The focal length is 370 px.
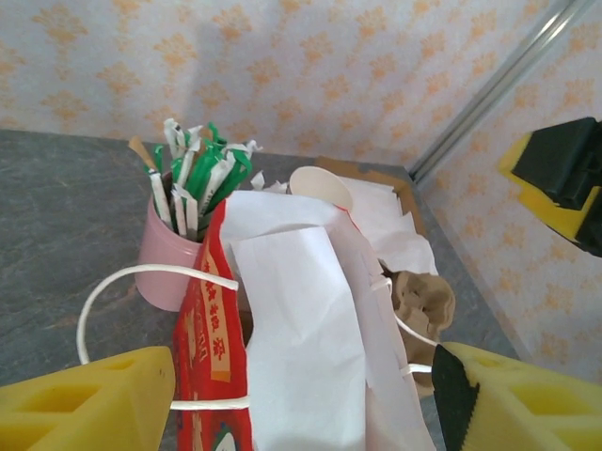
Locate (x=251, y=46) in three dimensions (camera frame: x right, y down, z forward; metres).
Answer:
(-0.069, -0.279, 0.569)

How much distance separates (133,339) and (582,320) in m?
0.733

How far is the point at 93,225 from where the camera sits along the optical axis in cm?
49.9

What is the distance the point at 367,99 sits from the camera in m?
0.724

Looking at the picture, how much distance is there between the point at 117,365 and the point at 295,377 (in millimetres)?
234

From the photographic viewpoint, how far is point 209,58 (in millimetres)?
565

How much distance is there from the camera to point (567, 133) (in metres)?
0.251

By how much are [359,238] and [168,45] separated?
0.430 metres

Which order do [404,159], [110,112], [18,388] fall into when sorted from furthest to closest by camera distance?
[404,159] > [110,112] > [18,388]

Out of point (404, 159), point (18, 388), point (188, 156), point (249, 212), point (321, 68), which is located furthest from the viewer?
point (404, 159)

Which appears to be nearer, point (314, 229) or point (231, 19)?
point (314, 229)

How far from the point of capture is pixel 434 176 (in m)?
0.935

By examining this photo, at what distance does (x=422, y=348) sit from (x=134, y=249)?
436 mm

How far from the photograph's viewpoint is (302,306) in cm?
30.5

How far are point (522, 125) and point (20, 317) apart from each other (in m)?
0.884

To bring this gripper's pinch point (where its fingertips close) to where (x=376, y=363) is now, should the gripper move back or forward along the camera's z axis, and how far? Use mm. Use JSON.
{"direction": "forward", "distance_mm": 172}

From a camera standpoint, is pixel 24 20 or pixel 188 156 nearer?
pixel 188 156

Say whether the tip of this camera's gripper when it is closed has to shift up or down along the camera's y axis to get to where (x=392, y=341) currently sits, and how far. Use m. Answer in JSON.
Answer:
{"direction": "down", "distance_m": 0.044}

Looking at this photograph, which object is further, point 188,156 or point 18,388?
point 188,156

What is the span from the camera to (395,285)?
22.79 inches

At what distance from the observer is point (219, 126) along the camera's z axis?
0.672 metres

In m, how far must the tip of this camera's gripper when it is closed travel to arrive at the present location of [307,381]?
0.213

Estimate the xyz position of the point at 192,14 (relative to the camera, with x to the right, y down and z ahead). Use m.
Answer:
(-0.144, -0.293, 0.506)

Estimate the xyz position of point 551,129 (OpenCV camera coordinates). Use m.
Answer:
(0.182, -0.069, 0.261)

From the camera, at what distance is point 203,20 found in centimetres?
51.7

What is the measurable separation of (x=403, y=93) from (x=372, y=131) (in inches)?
3.96

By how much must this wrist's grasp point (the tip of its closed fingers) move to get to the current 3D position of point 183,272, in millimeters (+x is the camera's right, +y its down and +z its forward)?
(-67, -8, 123)
